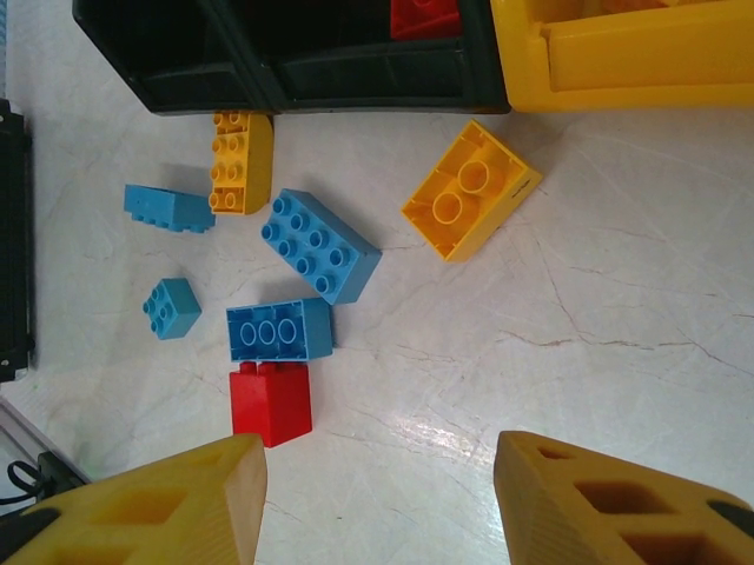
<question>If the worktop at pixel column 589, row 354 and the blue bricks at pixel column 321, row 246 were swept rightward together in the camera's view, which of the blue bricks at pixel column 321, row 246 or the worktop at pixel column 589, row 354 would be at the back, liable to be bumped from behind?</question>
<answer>The blue bricks</answer>
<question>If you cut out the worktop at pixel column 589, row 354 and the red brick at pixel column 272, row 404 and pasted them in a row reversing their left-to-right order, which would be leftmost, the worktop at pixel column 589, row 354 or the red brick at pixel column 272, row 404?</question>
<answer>The worktop</answer>
